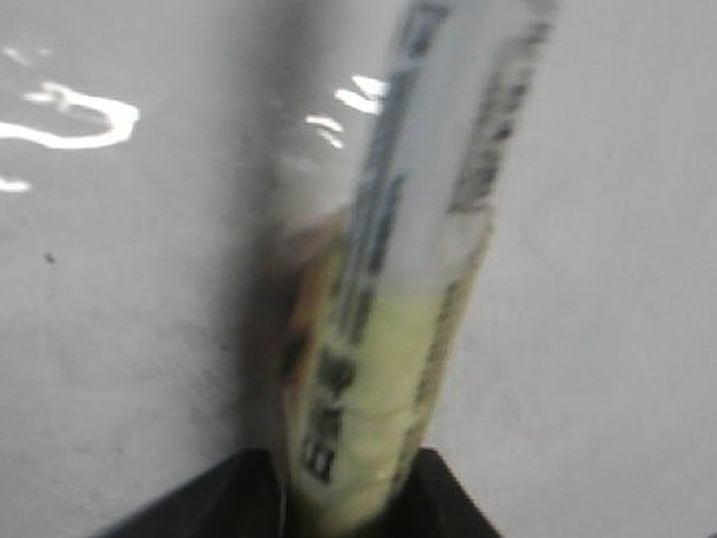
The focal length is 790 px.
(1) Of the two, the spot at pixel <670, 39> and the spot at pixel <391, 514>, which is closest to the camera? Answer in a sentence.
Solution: Comparing the spot at pixel <670, 39> with the spot at pixel <391, 514>, the nearer to the camera is the spot at pixel <391, 514>.
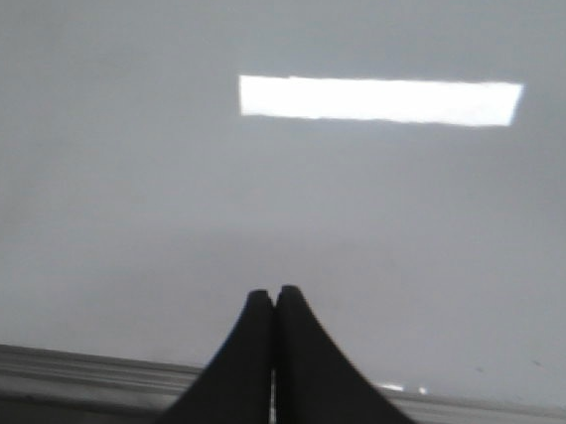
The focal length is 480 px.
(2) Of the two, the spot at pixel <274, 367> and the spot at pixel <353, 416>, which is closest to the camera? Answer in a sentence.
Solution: Comparing the spot at pixel <274, 367> with the spot at pixel <353, 416>, the nearer to the camera is the spot at pixel <353, 416>.
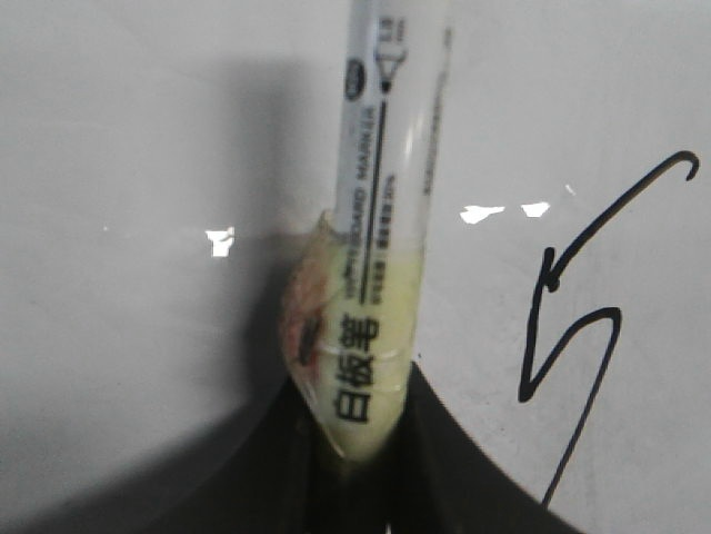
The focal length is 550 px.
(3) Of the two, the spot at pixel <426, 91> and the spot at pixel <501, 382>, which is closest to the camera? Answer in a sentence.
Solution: Comparing the spot at pixel <426, 91> with the spot at pixel <501, 382>, the nearer to the camera is the spot at pixel <426, 91>.
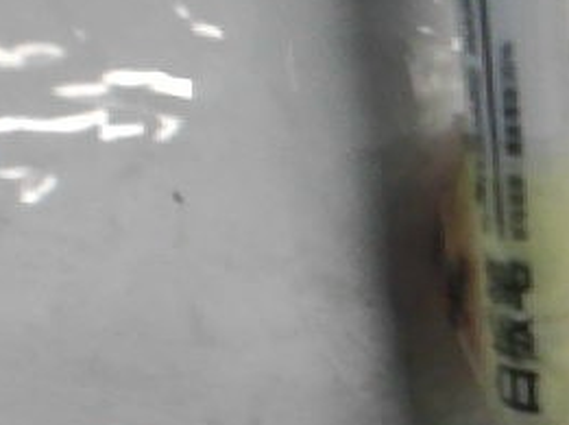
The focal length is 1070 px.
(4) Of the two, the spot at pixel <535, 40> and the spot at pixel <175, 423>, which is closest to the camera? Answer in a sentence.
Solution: Comparing the spot at pixel <535, 40> with the spot at pixel <175, 423>, the nearer to the camera is the spot at pixel <535, 40>.
